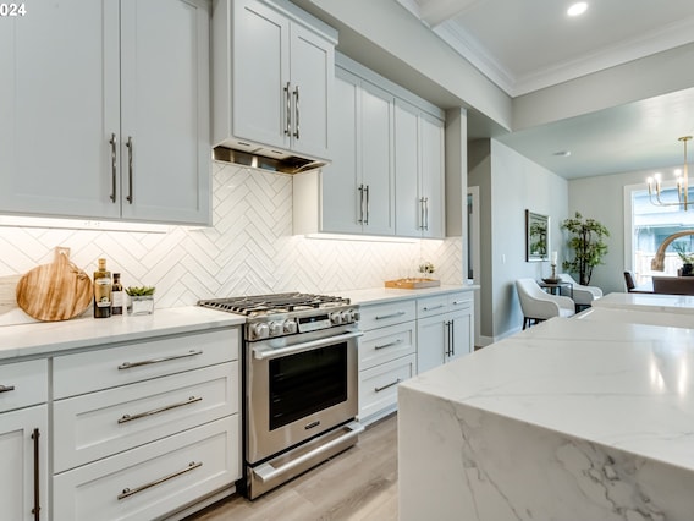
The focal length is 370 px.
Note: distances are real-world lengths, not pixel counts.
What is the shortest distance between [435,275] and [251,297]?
2.04 meters

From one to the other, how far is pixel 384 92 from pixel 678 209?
646 centimetres

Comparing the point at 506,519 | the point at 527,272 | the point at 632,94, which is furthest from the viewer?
the point at 527,272

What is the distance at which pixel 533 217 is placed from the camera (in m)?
5.76

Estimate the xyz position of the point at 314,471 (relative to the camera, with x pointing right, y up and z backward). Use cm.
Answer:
(-18, -119, -210)

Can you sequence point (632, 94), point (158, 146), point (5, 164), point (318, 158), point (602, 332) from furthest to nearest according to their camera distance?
point (632, 94) → point (318, 158) → point (158, 146) → point (5, 164) → point (602, 332)

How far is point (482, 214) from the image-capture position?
4789 mm

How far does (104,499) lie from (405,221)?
2631 mm

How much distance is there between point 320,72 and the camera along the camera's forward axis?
243 centimetres

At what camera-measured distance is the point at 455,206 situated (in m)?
3.66

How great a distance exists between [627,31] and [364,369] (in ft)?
12.4

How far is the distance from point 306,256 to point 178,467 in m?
1.63

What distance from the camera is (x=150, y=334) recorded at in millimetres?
1571

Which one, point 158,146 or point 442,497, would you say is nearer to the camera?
point 442,497

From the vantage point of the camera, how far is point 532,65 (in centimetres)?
384

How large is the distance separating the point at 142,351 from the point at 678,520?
1.69 meters

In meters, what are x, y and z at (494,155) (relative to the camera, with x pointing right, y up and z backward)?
(1.93, 1.37, -4.74)

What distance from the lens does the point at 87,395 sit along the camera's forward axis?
144cm

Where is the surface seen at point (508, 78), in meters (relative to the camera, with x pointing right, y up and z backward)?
(1.83, 2.05, -4.08)

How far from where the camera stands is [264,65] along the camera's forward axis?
215 centimetres

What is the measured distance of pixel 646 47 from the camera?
332 centimetres

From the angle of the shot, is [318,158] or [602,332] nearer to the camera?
[602,332]

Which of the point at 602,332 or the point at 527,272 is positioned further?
the point at 527,272
